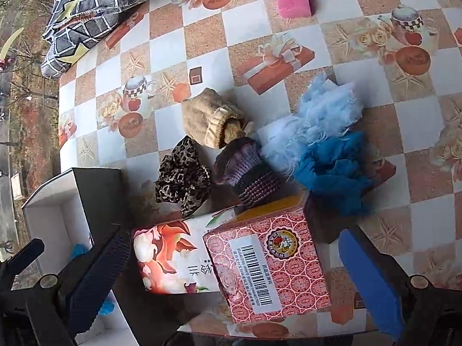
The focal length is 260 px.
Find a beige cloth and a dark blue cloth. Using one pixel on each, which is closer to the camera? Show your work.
Beige cloth: pixel (213, 122), depth ≈ 29.8 cm
Dark blue cloth: pixel (331, 166), depth ≈ 25.4 cm
Comparison: 25.4 < 29.8
Answer: dark blue cloth
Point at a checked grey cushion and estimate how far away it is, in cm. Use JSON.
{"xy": [93, 1], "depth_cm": 34.3}
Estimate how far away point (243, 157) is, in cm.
28.2
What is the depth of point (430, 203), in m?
0.25
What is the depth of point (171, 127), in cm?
36.9
